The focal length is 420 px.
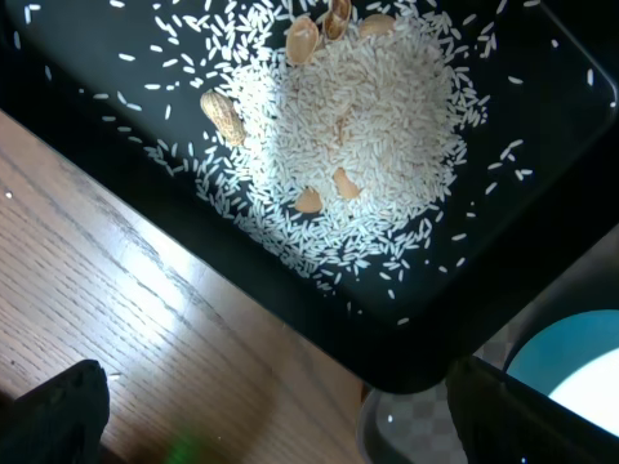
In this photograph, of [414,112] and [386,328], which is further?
[386,328]

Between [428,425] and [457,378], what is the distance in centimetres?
18.8

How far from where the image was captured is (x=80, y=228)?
209 millimetres

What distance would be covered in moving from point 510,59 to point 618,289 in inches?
5.44

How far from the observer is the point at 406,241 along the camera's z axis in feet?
0.72

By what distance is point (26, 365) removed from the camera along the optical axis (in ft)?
0.76

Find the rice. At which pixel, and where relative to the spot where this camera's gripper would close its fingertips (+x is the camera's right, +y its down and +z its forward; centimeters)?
[363, 143], offset (3.3, -7.5, 10.2)

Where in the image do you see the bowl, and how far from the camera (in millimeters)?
(614, 379), 250 millimeters

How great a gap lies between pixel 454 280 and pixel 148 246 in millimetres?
162

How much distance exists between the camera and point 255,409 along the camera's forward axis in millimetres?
250

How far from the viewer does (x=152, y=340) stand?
0.760 feet

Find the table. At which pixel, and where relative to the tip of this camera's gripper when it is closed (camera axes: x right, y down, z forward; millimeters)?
(54, 259), offset (-128, -19, 118)

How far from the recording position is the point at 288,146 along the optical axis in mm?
198

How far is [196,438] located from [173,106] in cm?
19.8

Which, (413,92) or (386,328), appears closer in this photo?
(413,92)

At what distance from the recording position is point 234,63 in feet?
0.61

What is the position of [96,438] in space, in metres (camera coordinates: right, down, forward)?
(-0.049, 0.048, 0.092)

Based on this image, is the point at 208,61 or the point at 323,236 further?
the point at 323,236

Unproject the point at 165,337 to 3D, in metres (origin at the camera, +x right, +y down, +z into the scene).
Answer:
(-0.082, 0.060, 0.231)

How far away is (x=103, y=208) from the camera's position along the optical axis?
0.21 metres
